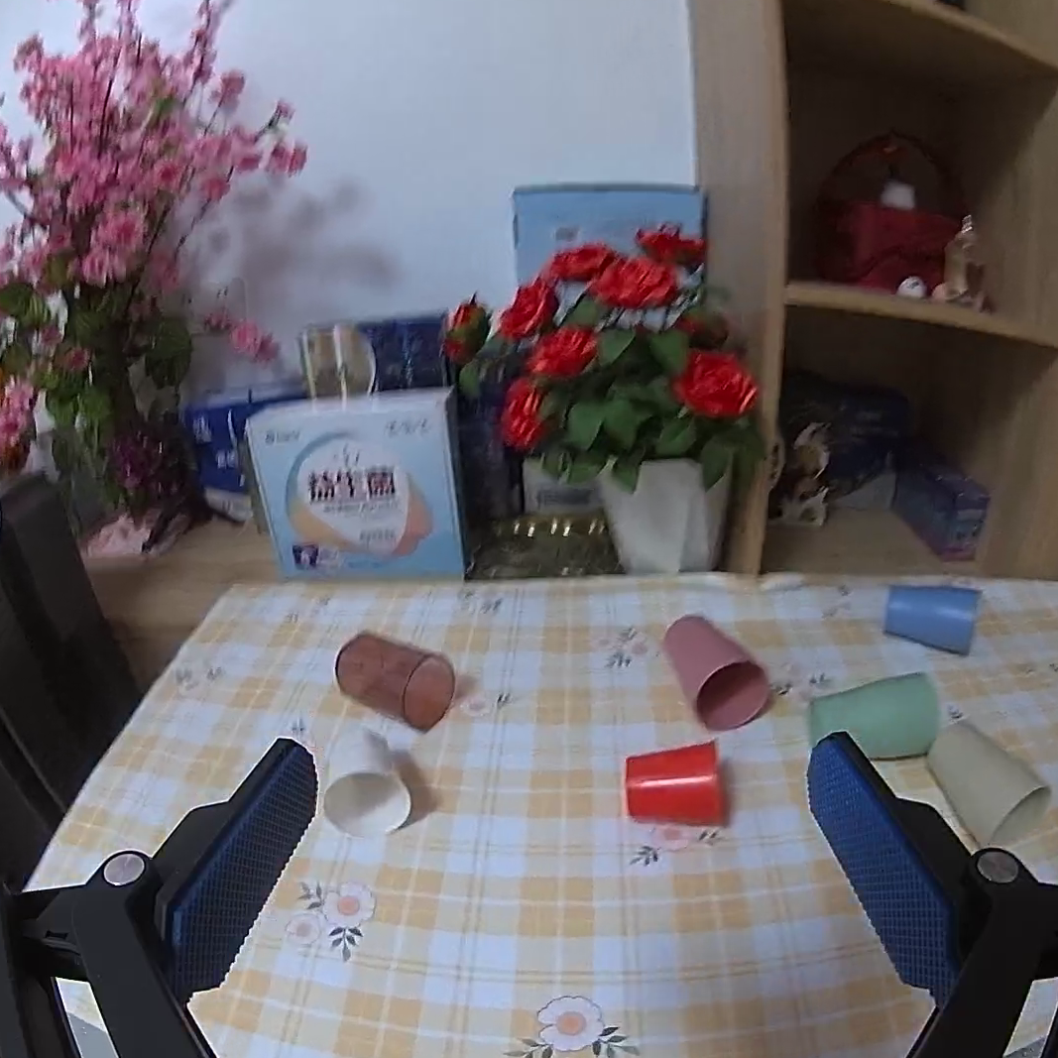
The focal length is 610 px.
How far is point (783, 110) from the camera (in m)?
0.44
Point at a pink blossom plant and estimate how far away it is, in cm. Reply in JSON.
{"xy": [141, 145], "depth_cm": 56.8}
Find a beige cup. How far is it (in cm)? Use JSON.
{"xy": [995, 794], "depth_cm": 34.2}
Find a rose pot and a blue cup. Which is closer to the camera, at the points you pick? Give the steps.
Rose pot: at (669, 521), depth ≈ 68.1 cm
Blue cup: at (928, 615), depth ≈ 56.7 cm
Compare the depths: 56.7 < 68.1
Closer: blue cup
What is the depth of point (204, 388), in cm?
96.9
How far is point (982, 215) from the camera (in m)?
0.63
